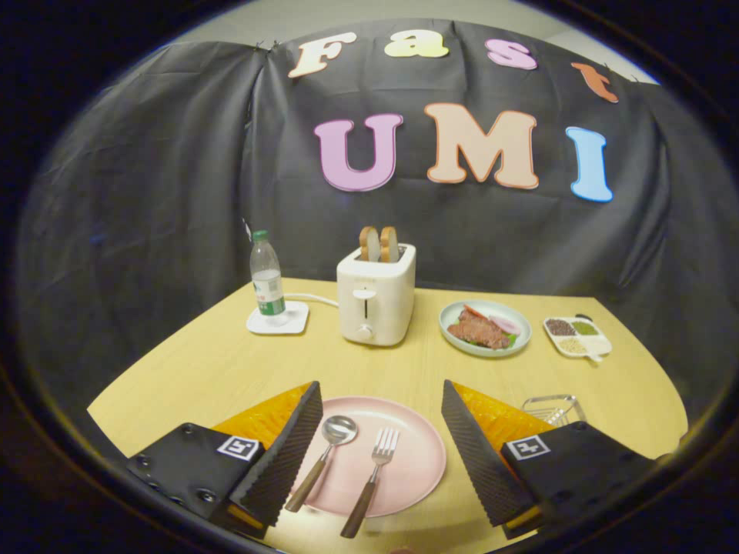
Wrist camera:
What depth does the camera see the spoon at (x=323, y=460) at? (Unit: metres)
It's 0.221 metres away.

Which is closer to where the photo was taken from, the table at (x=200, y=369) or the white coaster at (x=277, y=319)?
It's the table.

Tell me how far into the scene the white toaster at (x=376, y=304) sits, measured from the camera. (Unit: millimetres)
It's about 428 millimetres away.

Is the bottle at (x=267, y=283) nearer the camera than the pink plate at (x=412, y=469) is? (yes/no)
no

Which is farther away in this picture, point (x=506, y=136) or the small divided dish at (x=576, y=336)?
The more distant is point (x=506, y=136).

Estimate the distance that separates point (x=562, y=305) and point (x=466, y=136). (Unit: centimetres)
It comes to 63.7 centimetres.

